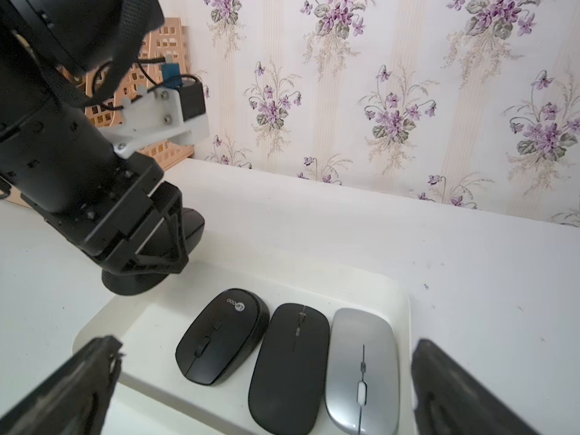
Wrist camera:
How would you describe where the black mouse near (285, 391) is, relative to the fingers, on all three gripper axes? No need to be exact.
2 cm right, 16 cm down, 9 cm forward

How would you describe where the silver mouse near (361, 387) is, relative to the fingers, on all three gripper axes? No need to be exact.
9 cm right, 16 cm down, 9 cm forward

